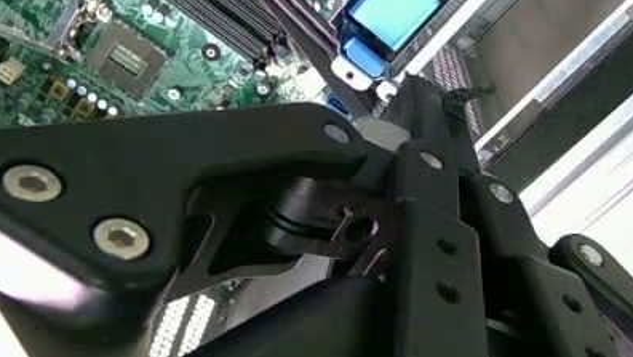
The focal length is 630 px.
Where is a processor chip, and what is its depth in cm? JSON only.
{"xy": [122, 55], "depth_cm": 39.4}
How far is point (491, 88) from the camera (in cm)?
32.7
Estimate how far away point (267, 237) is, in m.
0.113
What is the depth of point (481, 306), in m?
0.085
